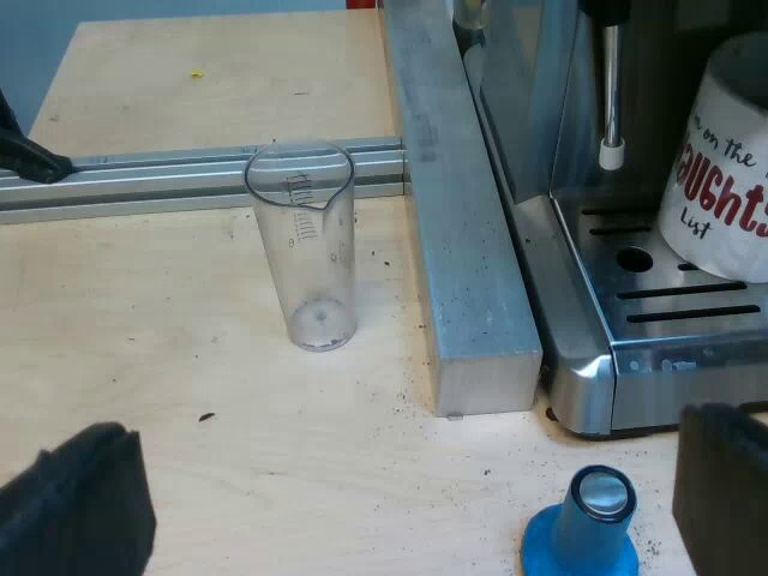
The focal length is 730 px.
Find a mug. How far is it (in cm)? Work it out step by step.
Position in the image: (720, 180)
Endpoints: (713, 54), (713, 274)
Size in pixels = 274 - 54 = 220 px
Actual size ≈ 10.4 cm
Distance from the camera = focal length * actual size / size in pixels = 730 * 10.4 / 220 = 34.5 cm
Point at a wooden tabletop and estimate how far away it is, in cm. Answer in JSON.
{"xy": [180, 360], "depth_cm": 40.4}
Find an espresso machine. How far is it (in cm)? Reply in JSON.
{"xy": [528, 120], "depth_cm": 38.6}
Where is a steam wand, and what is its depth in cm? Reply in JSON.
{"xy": [611, 84], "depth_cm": 35.8}
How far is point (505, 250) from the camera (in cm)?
38.7
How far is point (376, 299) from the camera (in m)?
0.431
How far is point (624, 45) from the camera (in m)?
0.349
